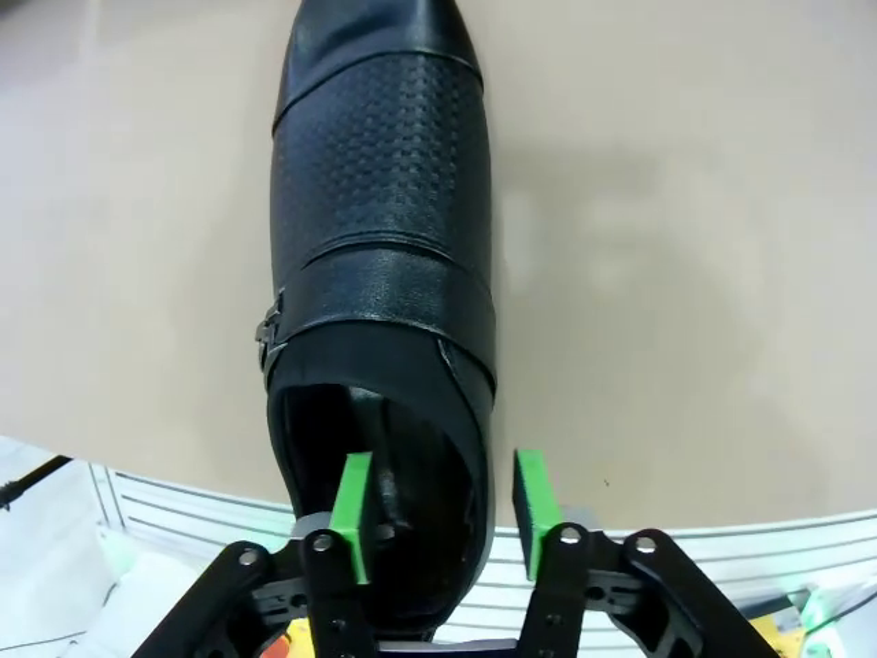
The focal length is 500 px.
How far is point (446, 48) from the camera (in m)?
0.156
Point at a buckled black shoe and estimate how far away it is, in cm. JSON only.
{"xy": [376, 335], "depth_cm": 12.0}
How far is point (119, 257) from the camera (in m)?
0.236
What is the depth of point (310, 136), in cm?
15.9
